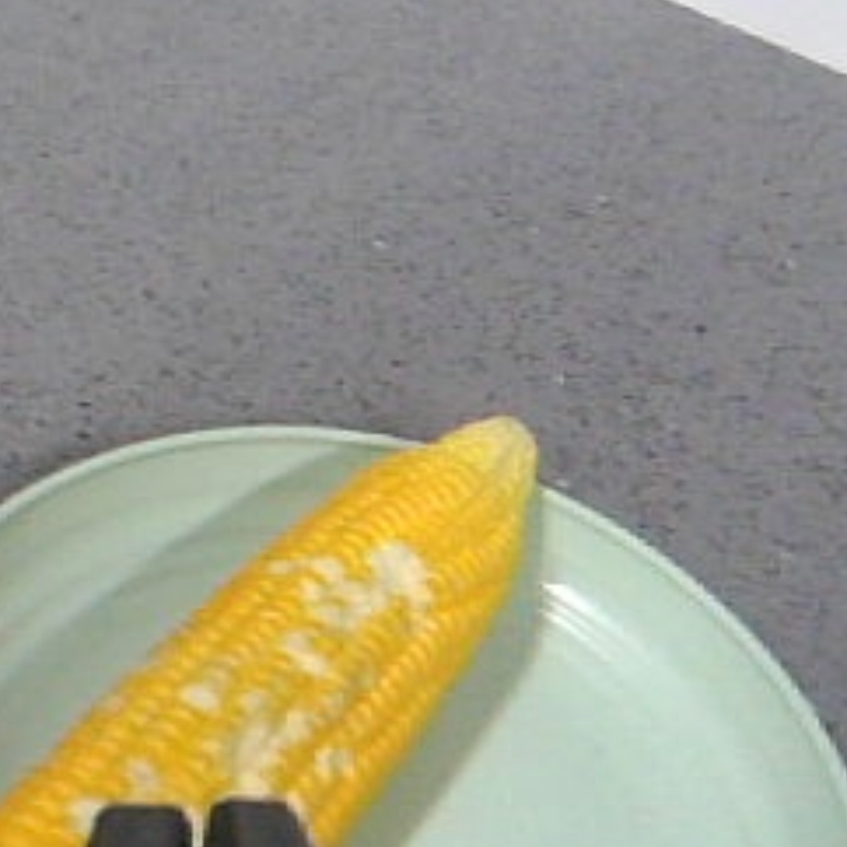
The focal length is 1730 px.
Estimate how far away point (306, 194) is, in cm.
51.8
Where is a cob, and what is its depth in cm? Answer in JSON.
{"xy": [316, 666], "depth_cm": 31.8}
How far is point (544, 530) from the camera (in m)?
0.393
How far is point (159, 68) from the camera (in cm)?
55.6
